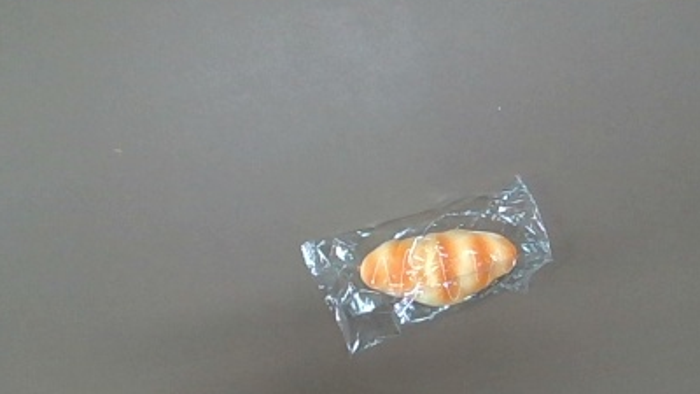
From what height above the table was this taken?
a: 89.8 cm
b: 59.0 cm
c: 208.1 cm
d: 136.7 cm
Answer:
b: 59.0 cm
